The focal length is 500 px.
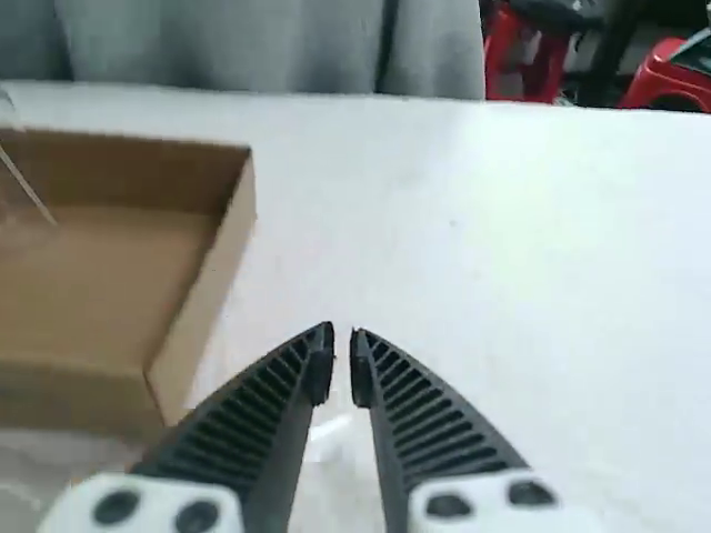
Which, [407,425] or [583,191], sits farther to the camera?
[583,191]

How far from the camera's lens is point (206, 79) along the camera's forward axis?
459mm

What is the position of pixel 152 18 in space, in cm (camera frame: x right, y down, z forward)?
(-18.3, -21.3, 43.0)

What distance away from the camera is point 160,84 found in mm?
470

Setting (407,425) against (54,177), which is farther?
(54,177)

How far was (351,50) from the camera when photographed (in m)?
0.45

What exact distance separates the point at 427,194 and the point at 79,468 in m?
0.27

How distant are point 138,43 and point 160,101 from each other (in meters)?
0.06

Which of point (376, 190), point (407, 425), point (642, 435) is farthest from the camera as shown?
point (376, 190)

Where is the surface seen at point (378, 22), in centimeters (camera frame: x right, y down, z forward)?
(1.0, -21.3, 43.8)

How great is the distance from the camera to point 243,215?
0.989ft

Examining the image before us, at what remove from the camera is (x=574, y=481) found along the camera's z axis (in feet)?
0.76

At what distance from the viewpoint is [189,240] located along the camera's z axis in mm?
308

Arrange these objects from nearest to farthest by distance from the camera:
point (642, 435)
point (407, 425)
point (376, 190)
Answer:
point (407, 425), point (642, 435), point (376, 190)

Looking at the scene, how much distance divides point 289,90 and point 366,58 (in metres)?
0.08

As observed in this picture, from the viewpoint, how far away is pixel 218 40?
1.428 ft

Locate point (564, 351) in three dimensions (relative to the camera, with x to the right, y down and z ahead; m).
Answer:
(0.112, 0.048, 0.285)

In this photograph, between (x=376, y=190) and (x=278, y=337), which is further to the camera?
(x=376, y=190)

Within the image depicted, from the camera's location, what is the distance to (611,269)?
1.114 feet

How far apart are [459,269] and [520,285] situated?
39mm

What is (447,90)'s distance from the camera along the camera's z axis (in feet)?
1.69

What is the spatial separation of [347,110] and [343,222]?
0.16 m

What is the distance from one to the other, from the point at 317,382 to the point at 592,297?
0.25 meters
